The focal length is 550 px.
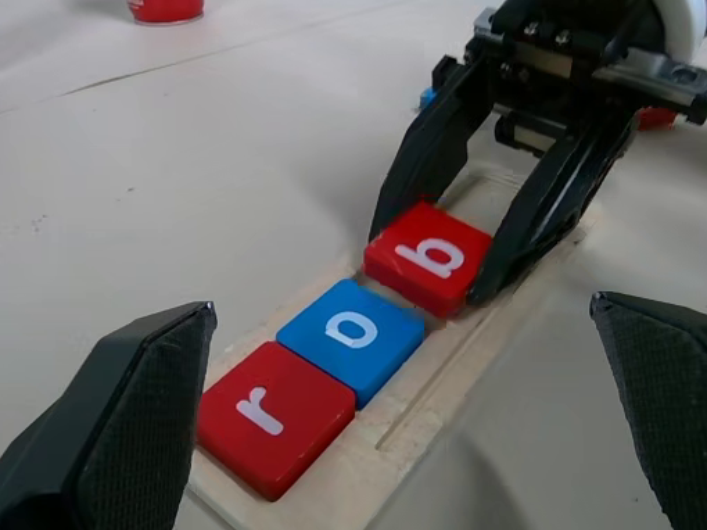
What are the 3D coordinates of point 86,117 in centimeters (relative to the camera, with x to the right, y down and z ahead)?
(-13.6, -7.5, 27.9)

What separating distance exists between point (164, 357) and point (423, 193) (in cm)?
12.2

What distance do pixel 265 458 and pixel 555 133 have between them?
0.473 feet

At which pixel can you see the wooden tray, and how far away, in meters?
(430, 409), 0.142 meters

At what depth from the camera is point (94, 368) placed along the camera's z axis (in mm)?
71

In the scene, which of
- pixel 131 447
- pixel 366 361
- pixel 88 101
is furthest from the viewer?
pixel 88 101

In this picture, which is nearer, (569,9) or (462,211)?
(569,9)

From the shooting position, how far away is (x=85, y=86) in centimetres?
30.7

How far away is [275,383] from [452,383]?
1.91 inches

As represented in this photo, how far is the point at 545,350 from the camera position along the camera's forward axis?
162 millimetres

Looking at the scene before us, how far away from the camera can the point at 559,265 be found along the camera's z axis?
19.0 cm

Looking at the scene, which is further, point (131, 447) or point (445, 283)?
point (445, 283)

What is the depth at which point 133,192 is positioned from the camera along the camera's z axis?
225 mm

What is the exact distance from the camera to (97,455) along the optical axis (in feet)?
0.20

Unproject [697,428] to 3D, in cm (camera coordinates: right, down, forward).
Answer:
(4.7, 2.2, 7.2)

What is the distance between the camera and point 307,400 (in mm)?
136

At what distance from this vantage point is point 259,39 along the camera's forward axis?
37.1 centimetres

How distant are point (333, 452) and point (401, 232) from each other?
7.1 cm
